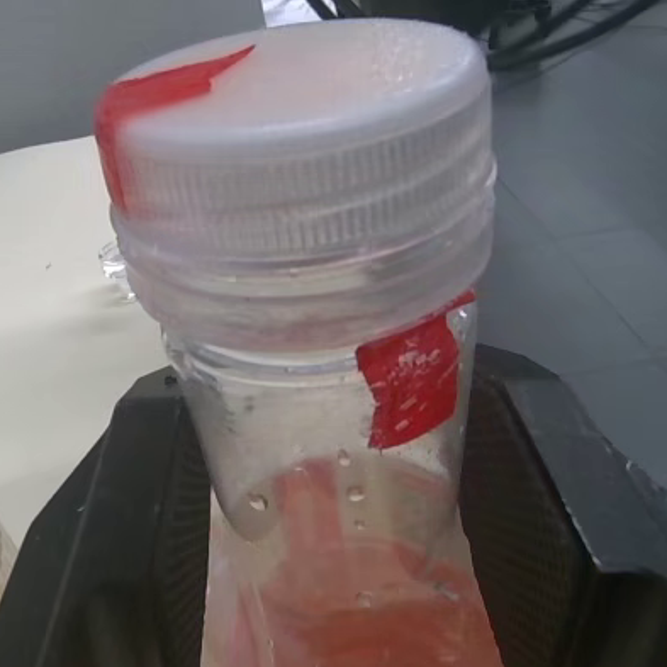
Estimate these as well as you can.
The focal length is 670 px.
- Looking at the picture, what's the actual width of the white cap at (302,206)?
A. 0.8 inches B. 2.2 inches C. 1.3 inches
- C
